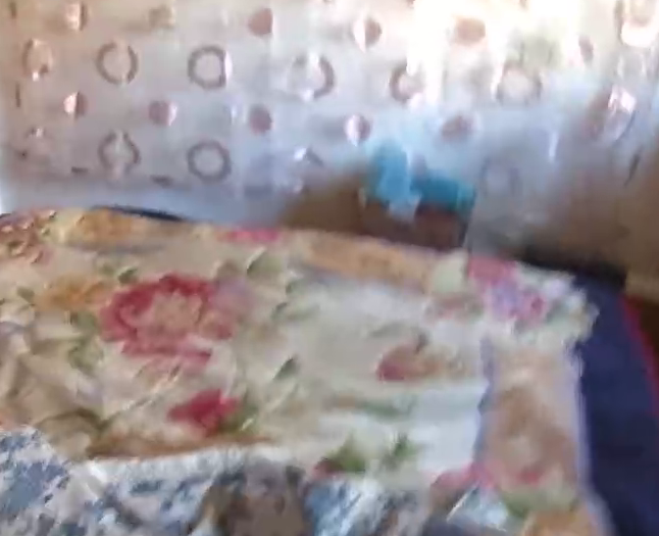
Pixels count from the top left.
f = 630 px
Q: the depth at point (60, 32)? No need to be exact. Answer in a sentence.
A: The distance from the camera to point (60, 32) comes out to 1.9 meters.
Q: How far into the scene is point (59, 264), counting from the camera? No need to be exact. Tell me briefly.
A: The z-distance from the camera to point (59, 264) is 1.2 meters.
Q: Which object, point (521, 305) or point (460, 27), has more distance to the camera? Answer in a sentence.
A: Comparing how far point (521, 305) and point (460, 27) are from the camera, the farther is point (460, 27).
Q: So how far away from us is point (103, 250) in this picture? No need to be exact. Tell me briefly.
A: The image puts point (103, 250) at a depth of 1.3 meters.
